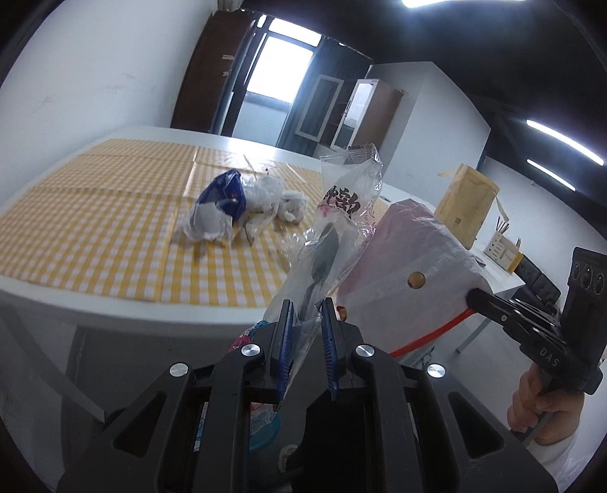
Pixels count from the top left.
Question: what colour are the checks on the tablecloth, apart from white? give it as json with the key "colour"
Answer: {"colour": "yellow"}

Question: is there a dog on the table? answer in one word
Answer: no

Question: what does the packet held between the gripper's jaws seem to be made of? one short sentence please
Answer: it seems to be made of clear plastic.

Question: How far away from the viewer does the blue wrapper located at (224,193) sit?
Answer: 34.5 cm.

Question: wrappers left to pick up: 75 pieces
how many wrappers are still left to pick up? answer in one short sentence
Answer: there are 75 pieces left to pick up.

